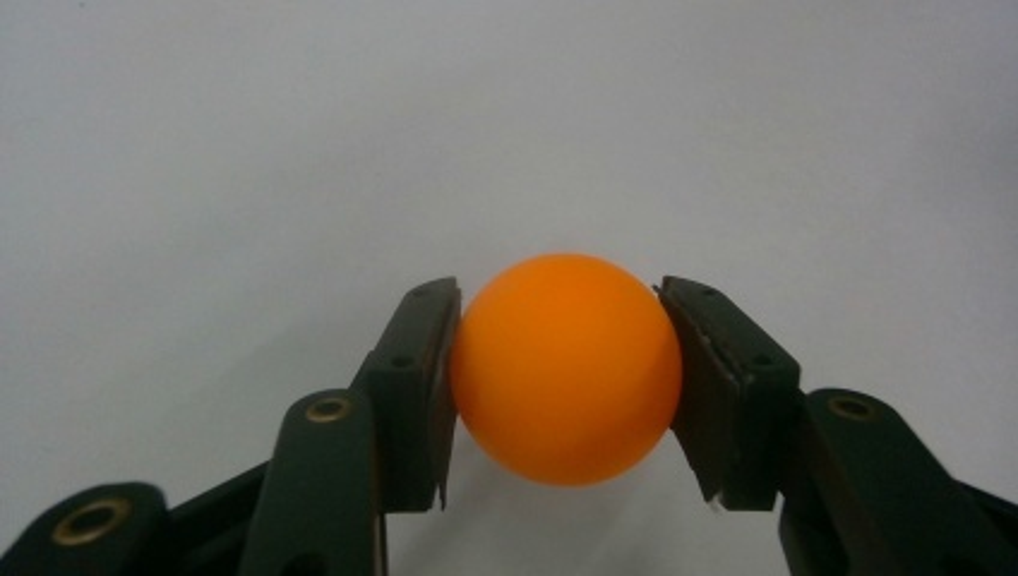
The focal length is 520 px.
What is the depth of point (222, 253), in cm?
14.9
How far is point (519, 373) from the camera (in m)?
0.068
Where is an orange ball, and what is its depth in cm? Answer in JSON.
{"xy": [567, 358], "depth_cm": 6.7}
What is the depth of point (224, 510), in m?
0.062
